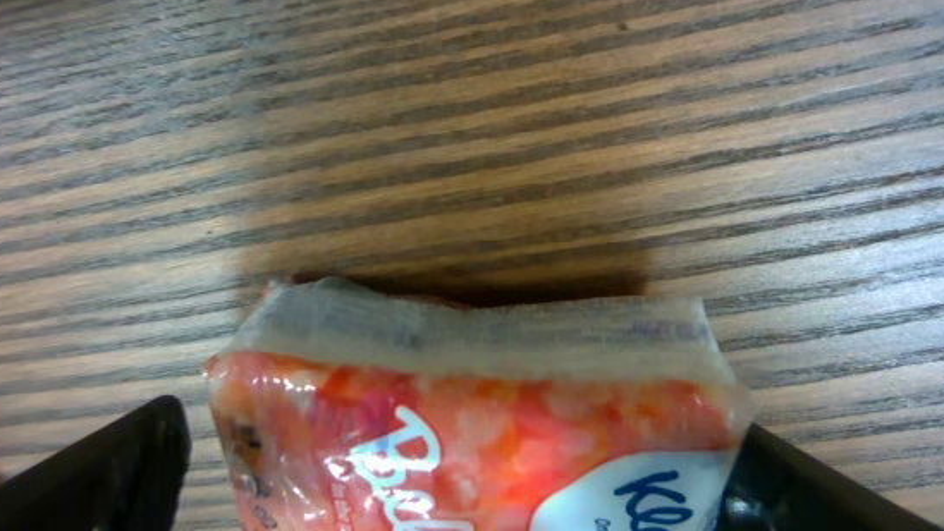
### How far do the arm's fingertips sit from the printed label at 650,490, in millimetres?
37 mm

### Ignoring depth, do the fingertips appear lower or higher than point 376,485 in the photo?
higher

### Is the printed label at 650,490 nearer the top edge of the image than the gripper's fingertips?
no

